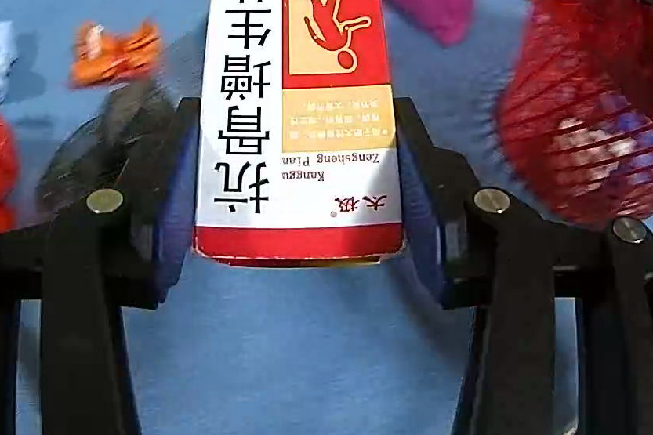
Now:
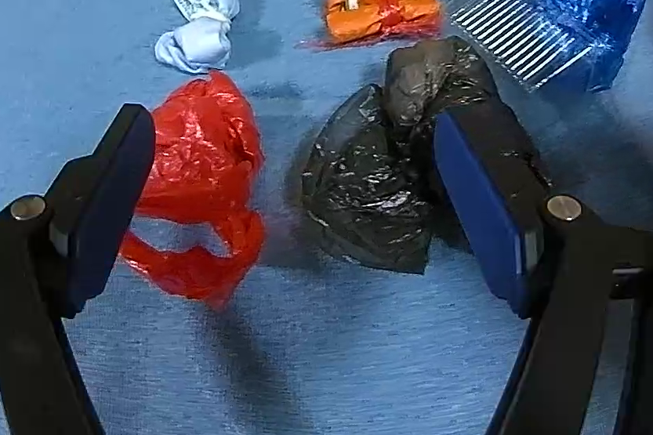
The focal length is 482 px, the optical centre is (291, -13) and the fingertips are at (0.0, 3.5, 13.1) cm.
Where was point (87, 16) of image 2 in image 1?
out of view
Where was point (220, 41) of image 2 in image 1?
out of view
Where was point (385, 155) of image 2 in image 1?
[100, 170]
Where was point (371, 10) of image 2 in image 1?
[108, 59]
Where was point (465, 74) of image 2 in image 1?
[150, 109]
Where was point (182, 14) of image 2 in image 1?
out of view
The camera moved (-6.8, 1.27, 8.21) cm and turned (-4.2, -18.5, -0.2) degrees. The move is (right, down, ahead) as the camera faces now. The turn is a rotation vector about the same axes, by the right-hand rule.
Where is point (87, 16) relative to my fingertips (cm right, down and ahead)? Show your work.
In image 1: out of view, so can't triangulate
Depth ≈ 34.1 cm
Right of the camera ≈ -15.4 cm
Down from the camera ≈ 2.2 cm
From the fingertips = (right, down, depth) − fingertips = (-15.4, 2.2, 34.1) − (0.0, 3.5, 13.1) = (-15.4, -1.3, 21.0) cm
Between the fingers? no
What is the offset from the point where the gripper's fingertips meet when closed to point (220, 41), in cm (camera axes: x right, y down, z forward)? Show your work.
In image 1: out of view, so can't triangulate
Depth ≈ 26.9 cm
Right of the camera = (x − centre x) × depth / focal length = (220 − 291) × 26.9 / 482 = -4.0 cm
Down from the camera = (y − centre y) × depth / focal length = (41 − (-13)) × 26.9 / 482 = 3.0 cm
From the fingertips = (right, down, depth) − fingertips = (-4.0, 3.0, 26.9) − (0.0, 3.5, 13.1) = (-4.0, -0.5, 13.8) cm
Between the fingers? no
